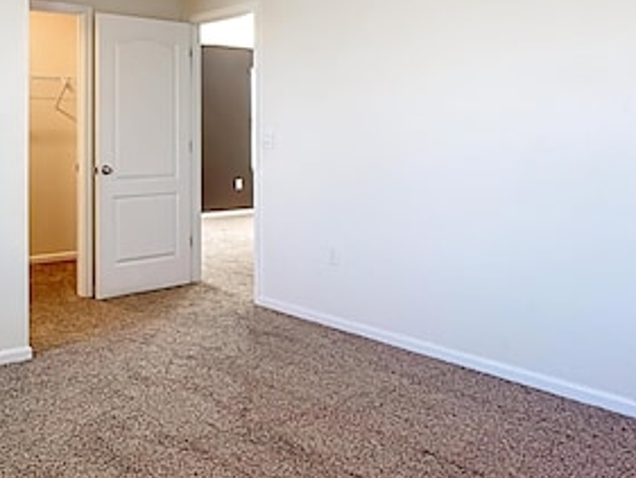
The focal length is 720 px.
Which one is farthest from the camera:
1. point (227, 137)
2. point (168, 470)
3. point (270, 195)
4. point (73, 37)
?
point (227, 137)

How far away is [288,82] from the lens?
15.6 ft

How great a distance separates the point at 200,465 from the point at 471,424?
1.16m

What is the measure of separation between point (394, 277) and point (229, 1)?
236 centimetres

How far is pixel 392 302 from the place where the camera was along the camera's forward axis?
431 centimetres

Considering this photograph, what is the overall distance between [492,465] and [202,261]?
12.9 ft

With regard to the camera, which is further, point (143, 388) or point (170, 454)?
point (143, 388)

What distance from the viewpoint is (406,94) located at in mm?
4074

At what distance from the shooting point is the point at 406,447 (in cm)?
297

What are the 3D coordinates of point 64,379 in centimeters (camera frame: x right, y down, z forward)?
(-125, 67, 357)

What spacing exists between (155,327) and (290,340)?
855 millimetres

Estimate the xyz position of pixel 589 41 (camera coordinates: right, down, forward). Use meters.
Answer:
(1.21, -0.90, 3.29)

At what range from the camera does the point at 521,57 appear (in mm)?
3540

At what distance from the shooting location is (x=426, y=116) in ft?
13.1

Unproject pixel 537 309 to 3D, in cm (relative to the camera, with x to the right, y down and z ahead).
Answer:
(103, 31, 365)

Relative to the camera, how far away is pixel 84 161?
5.03 m

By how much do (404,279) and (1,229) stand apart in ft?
7.26

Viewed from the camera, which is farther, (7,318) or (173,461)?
(7,318)

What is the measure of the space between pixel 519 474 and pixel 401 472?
16.3 inches

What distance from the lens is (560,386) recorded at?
3610 mm

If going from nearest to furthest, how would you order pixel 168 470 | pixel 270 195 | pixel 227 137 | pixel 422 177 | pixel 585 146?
pixel 168 470, pixel 585 146, pixel 422 177, pixel 270 195, pixel 227 137

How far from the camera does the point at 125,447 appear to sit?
2859 mm

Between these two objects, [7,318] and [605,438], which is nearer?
[605,438]
